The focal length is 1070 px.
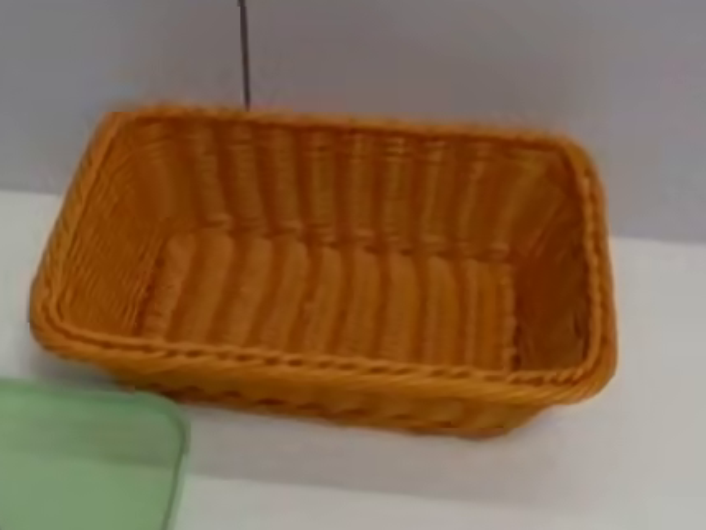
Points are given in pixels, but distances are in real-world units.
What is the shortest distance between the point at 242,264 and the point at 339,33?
15.2 cm

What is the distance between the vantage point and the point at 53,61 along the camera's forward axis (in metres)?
0.63

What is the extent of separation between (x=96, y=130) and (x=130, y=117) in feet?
0.07

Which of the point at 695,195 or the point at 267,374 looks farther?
the point at 695,195

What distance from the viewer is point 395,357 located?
0.61 meters

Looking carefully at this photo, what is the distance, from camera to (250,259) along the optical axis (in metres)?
0.66

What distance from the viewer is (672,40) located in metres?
0.59

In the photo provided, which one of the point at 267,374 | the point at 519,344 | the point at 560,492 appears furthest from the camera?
the point at 519,344

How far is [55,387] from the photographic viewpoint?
1.934ft

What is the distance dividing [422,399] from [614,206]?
228 mm

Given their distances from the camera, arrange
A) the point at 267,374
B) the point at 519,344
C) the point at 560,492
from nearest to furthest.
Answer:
the point at 267,374
the point at 560,492
the point at 519,344

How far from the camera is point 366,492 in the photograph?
564 mm

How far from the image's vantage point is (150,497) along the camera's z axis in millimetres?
552

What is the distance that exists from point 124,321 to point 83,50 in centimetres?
16.4

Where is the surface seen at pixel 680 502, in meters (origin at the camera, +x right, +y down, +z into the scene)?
(0.167, 0.122, 0.573)

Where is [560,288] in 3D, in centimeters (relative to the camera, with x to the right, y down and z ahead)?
(10.9, 1.2, 58.4)

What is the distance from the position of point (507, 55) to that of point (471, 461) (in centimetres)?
22.5

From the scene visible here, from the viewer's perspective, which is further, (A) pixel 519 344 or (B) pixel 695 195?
(B) pixel 695 195

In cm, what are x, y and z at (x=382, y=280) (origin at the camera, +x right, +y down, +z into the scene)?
(1.6, 0.9, 64.9)

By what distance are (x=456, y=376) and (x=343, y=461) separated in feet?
0.35

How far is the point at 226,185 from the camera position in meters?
0.66

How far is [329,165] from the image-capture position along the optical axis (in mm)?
644

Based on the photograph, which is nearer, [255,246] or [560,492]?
[560,492]
